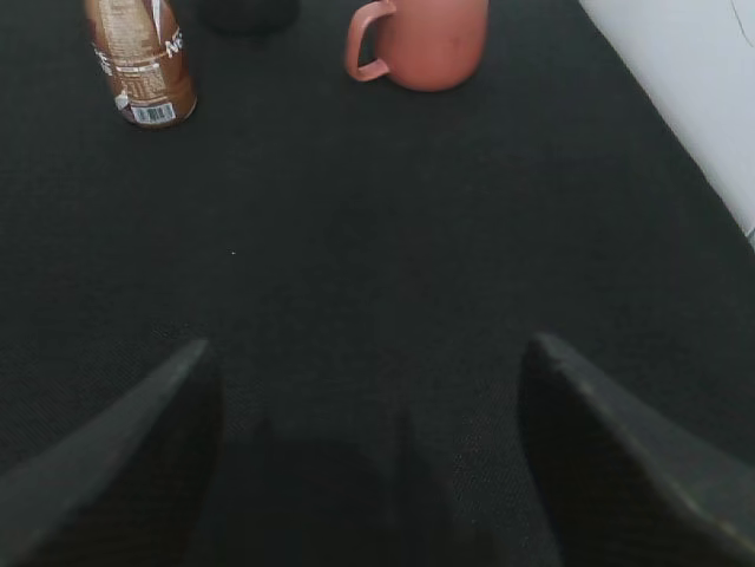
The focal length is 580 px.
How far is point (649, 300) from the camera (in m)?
0.34
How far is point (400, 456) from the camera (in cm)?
29.3
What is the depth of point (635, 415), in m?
0.09
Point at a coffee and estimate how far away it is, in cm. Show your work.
Pixel: (139, 62)
Edge pixels: (103, 68), (184, 50)
Size in the image = √((184 - 103)² + (68 - 50)²) = 83 px
True size ≈ 5.3 cm
Distance from the camera = focal length × true size / size in the image = 580 × 5.3 / 83 = 37.0 cm
